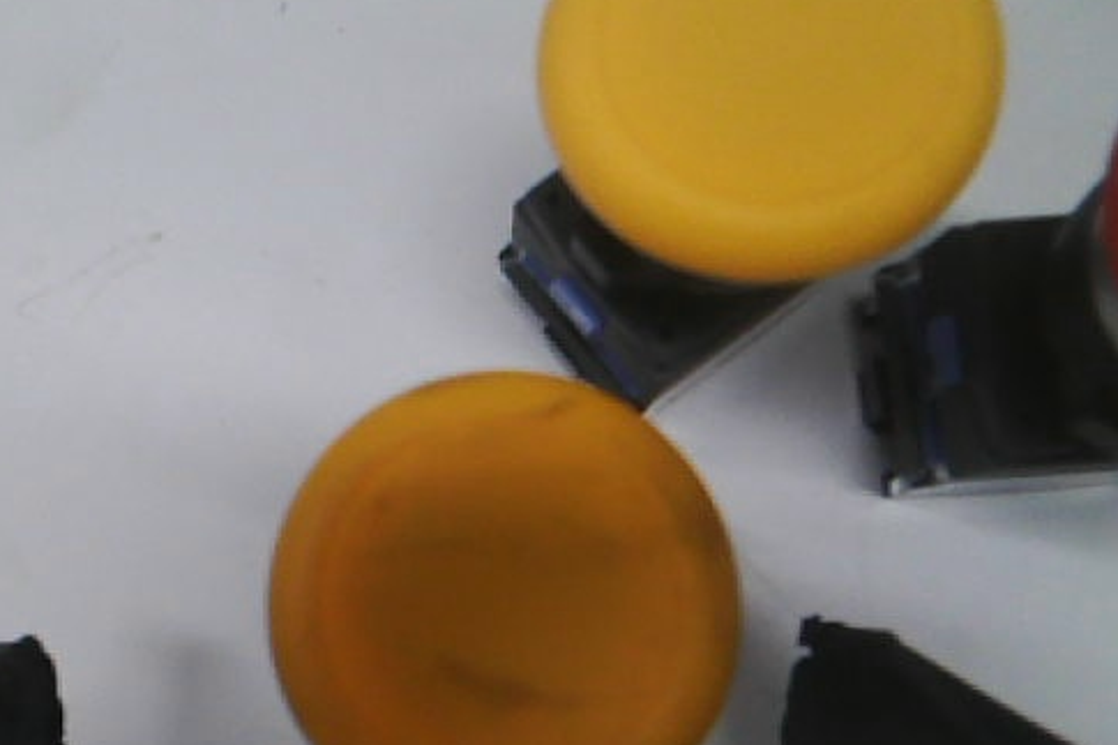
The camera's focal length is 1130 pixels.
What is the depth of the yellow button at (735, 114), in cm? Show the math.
Real span ≈ 3.6 cm
Edge pixels: (545, 114), (994, 114)
Span in the image = 994 - 545 = 449 px
Distance from the camera = focal length * real span / span in the image = 1130 * 3.6 / 449 = 9.1 cm
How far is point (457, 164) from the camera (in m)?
0.174
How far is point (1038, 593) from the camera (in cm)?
15.8
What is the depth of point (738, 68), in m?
0.093
